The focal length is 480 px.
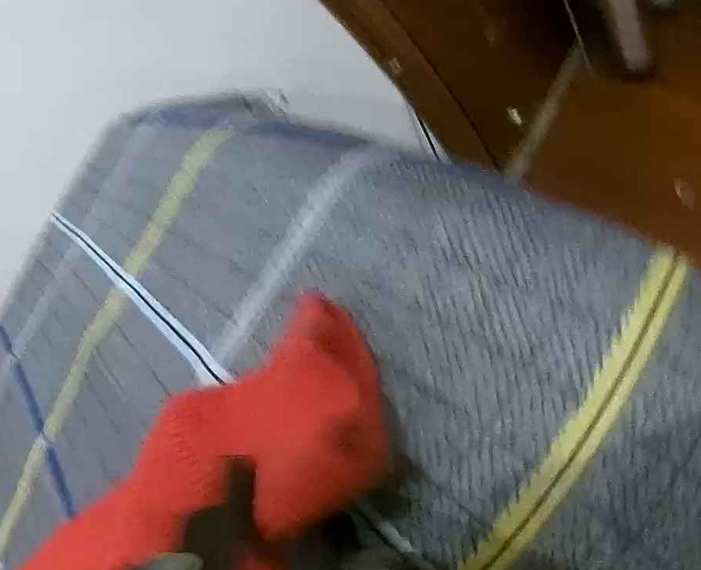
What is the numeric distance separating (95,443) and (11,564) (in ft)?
0.40

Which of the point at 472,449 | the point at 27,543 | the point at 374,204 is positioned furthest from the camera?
the point at 27,543

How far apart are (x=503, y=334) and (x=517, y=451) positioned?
2.7 centimetres

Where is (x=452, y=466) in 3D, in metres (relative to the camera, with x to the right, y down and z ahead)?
(0.024, 0.040, 0.101)

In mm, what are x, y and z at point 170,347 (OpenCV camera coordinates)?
(-70, 24, 177)

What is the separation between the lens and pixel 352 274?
142mm

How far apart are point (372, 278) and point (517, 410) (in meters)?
0.06

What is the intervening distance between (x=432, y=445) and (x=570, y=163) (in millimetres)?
807

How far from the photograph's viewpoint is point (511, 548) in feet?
0.28

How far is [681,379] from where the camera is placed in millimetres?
82

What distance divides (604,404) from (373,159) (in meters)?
0.11

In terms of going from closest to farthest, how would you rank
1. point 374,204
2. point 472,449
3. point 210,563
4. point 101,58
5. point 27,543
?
point 210,563
point 472,449
point 374,204
point 27,543
point 101,58

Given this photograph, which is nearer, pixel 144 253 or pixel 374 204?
pixel 374 204

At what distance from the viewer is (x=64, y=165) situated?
34.9cm

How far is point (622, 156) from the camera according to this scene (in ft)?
2.36

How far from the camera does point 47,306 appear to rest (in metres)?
0.29

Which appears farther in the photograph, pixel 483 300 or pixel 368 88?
pixel 368 88

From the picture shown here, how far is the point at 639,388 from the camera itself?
0.284 feet

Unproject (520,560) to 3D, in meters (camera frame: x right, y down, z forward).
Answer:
(0.038, 0.055, 0.084)

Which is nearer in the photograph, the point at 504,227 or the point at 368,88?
the point at 504,227

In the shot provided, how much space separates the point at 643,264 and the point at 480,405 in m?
0.05

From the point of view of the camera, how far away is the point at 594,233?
107 millimetres

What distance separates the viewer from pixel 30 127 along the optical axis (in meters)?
0.32
